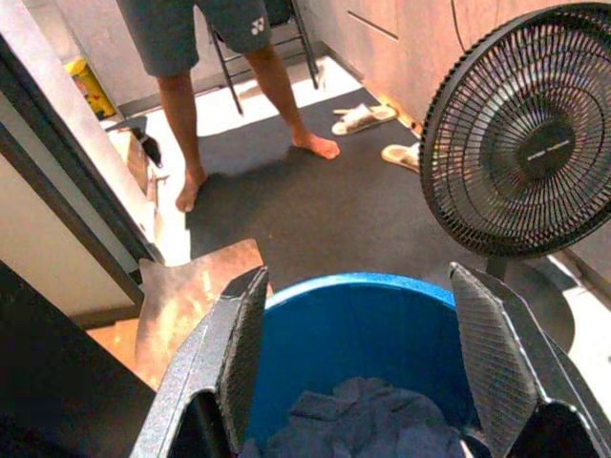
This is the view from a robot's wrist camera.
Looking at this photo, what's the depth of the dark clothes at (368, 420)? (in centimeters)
Roughly 40.4 centimeters
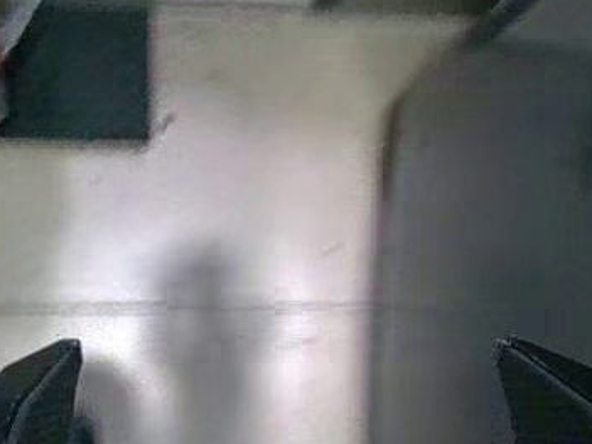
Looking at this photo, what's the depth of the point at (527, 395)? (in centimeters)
Roughly 10.8 centimeters
